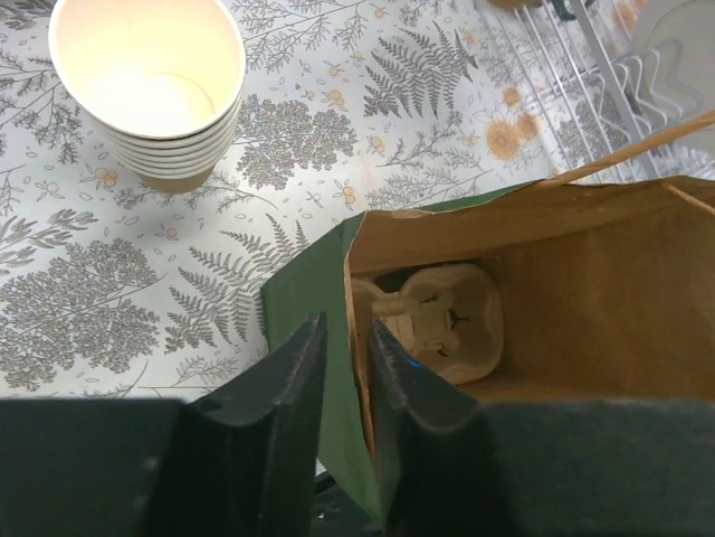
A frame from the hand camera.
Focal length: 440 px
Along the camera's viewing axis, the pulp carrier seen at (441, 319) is 0.400 m out.
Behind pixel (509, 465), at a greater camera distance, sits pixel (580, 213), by 0.221 m.
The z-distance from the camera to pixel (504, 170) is 0.484 m.
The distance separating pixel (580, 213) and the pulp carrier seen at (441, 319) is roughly 0.174 m.
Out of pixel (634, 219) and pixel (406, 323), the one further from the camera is pixel (406, 323).
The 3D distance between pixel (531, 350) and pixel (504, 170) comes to 0.215 m.
